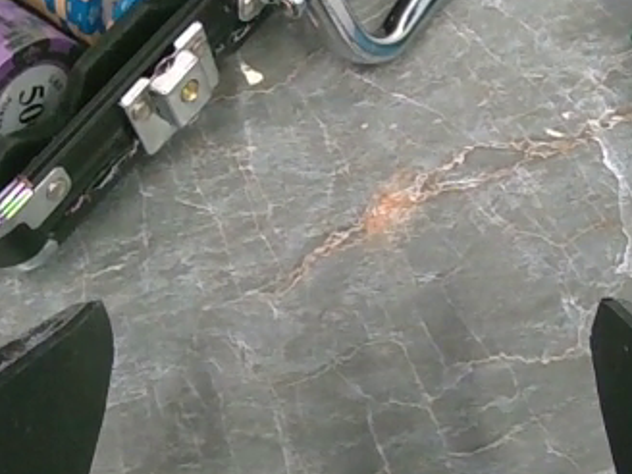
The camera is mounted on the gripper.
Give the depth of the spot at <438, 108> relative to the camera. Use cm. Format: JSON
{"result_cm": 23.0}
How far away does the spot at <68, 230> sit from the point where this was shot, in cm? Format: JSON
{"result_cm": 20.7}
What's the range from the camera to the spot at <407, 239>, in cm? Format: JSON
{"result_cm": 21.5}
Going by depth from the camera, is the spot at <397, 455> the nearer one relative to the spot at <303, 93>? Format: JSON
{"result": true}
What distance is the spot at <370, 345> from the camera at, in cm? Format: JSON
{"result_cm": 20.5}
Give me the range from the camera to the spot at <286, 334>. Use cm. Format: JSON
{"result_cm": 20.7}
